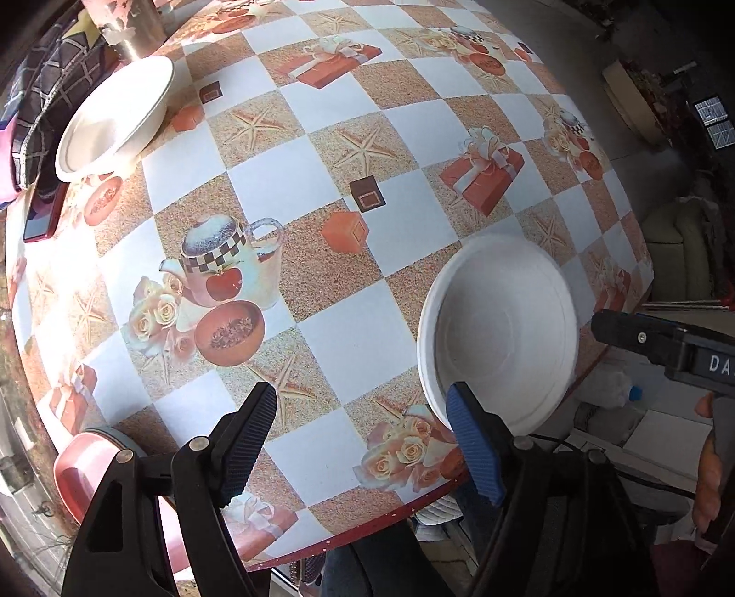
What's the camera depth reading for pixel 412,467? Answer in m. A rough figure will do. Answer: It's about 0.19 metres away.
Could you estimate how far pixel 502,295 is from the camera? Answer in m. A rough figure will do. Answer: Around 0.19 metres.
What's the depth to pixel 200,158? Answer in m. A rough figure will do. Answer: I'd say 0.17 metres.
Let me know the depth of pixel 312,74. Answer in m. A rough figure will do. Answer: That's 0.18 metres.
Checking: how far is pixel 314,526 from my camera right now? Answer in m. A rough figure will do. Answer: Roughly 0.18 metres from the viewpoint.
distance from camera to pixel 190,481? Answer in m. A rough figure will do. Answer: Looks like 0.05 metres.
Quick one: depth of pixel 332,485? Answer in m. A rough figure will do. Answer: Somewhere near 0.18 metres.
